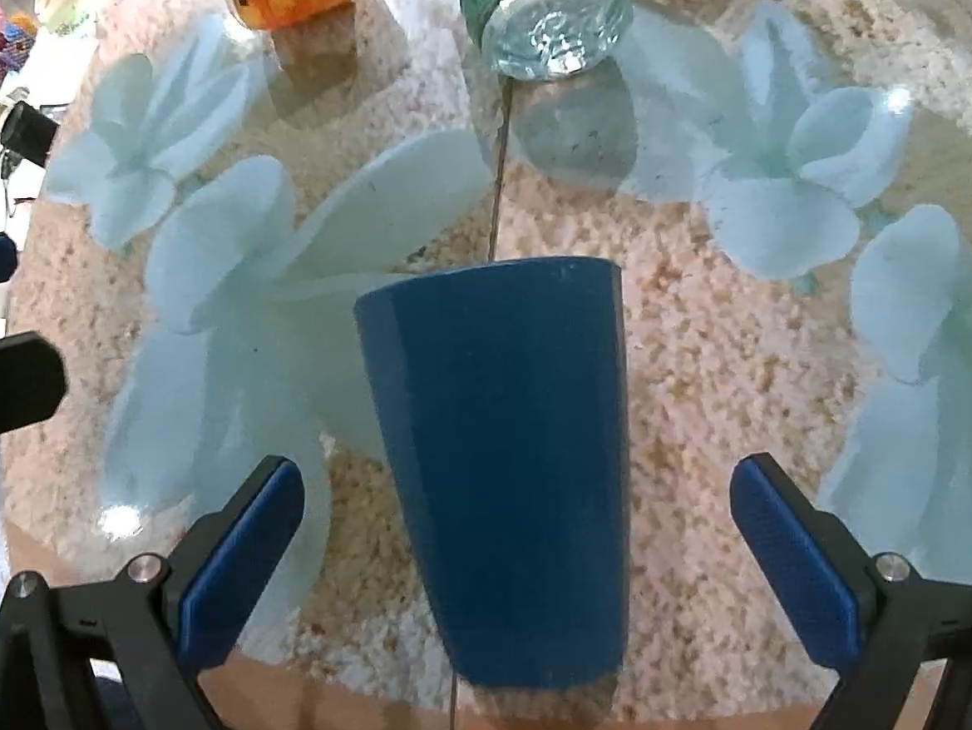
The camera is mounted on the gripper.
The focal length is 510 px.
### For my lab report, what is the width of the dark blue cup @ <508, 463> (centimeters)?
6.1 centimeters

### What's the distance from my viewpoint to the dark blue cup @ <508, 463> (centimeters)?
11.2 centimeters

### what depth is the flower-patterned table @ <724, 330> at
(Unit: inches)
7.1 inches

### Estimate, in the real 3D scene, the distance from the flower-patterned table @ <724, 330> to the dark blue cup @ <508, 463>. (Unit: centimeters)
10.8 centimeters

